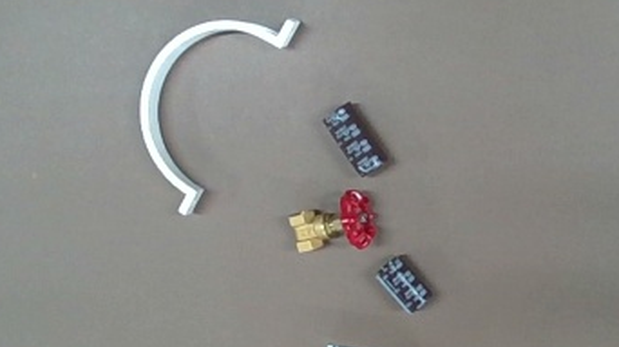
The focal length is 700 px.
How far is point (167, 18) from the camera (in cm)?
62.6
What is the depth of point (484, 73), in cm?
61.3
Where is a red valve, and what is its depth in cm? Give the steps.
Location: (357, 215)
Edge pixels: (348, 190), (367, 245)
Size in pixels = sqrt((367 - 348)**2 + (245 - 190)**2) = 58 px
Physical size ~ 5.0 cm
Depth = focal length * physical size / size in pixels = 700 * 5.0 / 58 = 60.3 cm
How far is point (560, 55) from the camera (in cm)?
60.5
